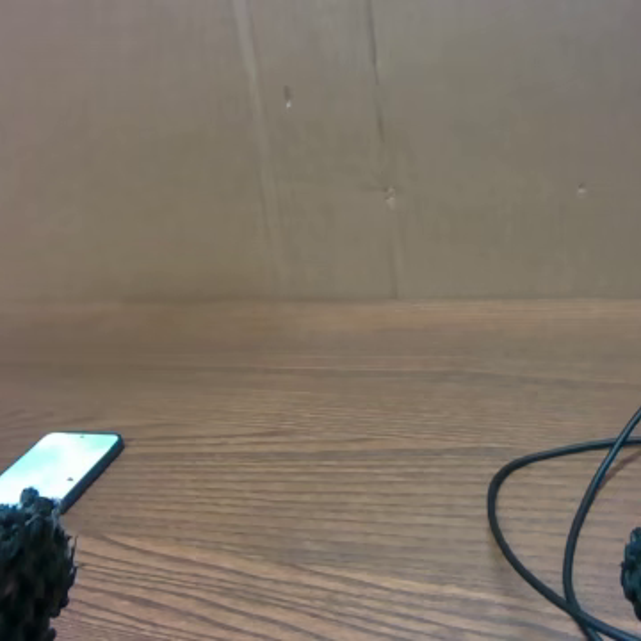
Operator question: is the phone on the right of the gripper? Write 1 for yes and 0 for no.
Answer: 0
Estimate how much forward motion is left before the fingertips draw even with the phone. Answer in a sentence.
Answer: Measured along the approach axis, the fingertips are short of the phone by 27.7 centimetres.
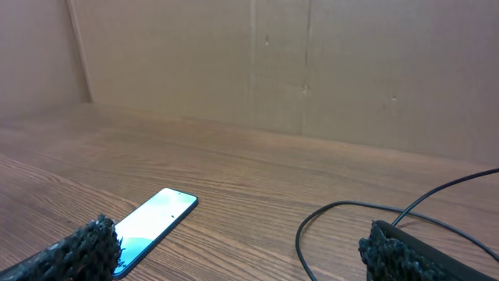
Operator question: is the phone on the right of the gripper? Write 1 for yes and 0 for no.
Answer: 0
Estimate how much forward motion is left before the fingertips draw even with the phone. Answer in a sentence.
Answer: Measured along the approach axis, the fingertips are short of the phone by 19.5 centimetres.
